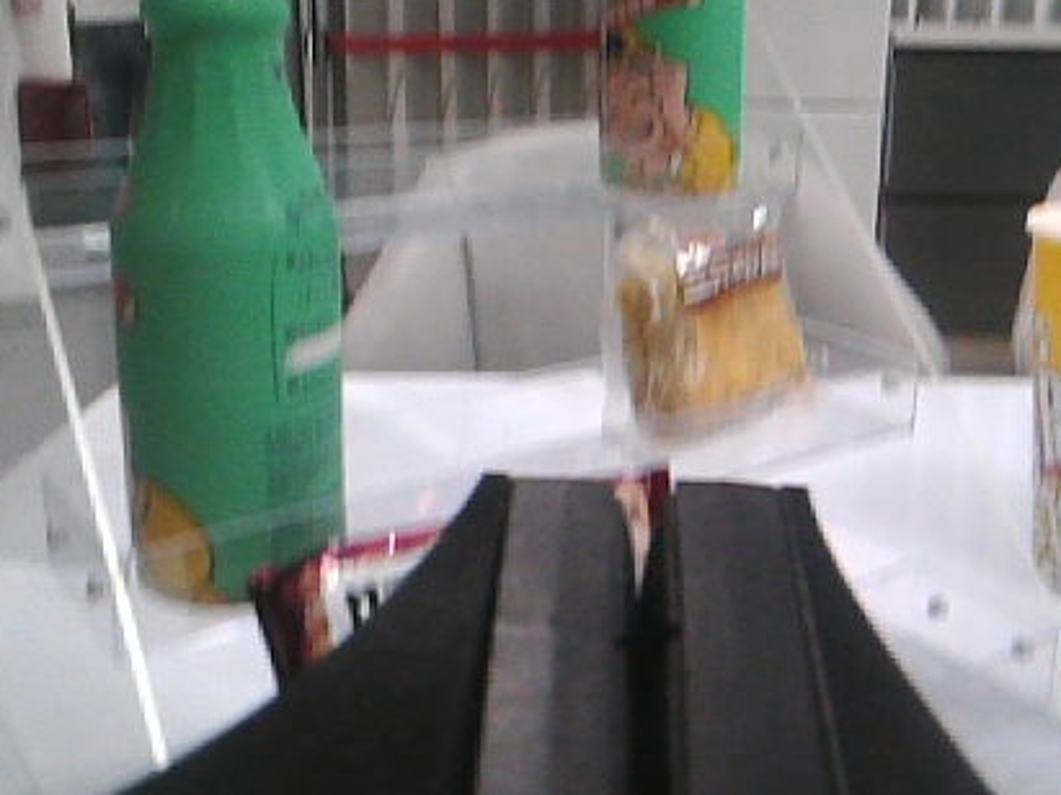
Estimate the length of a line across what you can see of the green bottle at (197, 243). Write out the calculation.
Physical span ≈ 6.2 cm
Endpoints: (112, 245), (336, 242)
Apparent span = sqrt((336 - 112)^2 + (245 - 242)^2) = 224 px
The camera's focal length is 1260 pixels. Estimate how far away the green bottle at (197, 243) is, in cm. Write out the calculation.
Depth = focal length * physical span / apparent span = 1260 * 6.2 / 224 = 34.9 cm
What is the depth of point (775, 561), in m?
0.100
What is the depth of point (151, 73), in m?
0.366
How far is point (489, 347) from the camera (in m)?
1.049
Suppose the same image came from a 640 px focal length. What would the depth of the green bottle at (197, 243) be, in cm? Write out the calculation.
Depth = focal length * physical span / apparent span = 640 * 6.2 / 224 = 17.7 cm
